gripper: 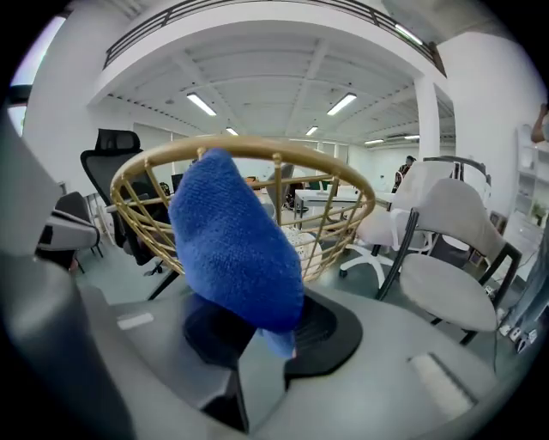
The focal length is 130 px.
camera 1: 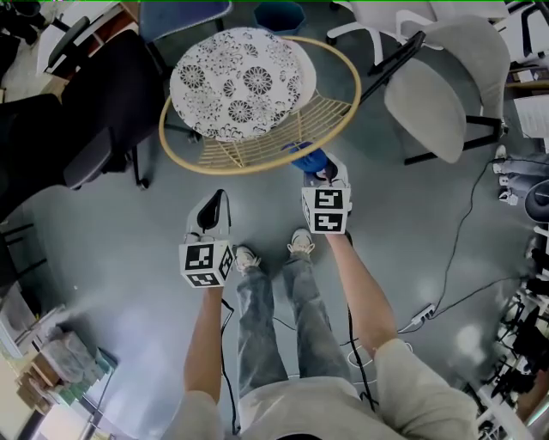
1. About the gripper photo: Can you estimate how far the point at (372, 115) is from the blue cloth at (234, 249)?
Around 4.91m
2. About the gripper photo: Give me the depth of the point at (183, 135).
Around 3.73m
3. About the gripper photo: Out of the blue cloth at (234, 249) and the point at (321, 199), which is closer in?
The blue cloth at (234, 249)
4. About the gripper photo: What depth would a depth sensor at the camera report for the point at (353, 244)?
Around 1.06m
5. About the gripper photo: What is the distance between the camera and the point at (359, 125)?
Around 3.66m
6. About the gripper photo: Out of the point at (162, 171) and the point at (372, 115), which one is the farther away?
The point at (162, 171)
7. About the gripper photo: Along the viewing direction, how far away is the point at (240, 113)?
Around 3.30m
